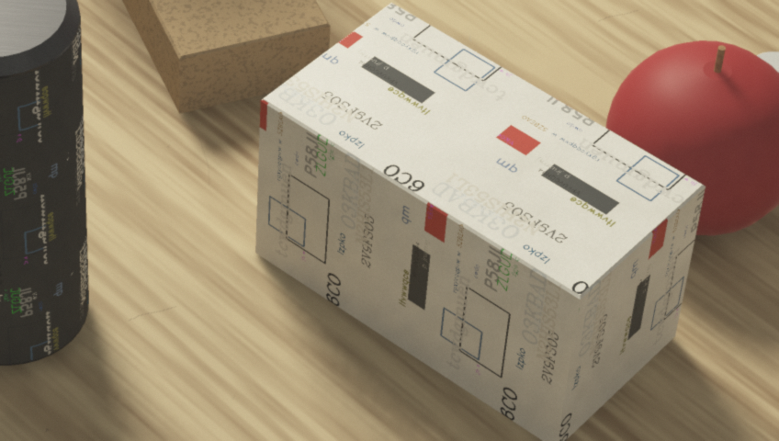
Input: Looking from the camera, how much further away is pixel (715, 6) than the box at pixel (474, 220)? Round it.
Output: 19 centimeters
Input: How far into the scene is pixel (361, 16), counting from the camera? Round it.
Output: 100 centimeters
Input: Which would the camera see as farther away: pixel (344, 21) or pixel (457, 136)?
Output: pixel (344, 21)
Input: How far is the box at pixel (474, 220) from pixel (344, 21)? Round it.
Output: 19 centimeters
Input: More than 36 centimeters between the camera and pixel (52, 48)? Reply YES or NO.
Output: YES
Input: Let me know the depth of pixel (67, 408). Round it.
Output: 86 centimeters
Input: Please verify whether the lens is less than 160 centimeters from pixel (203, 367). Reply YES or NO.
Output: YES
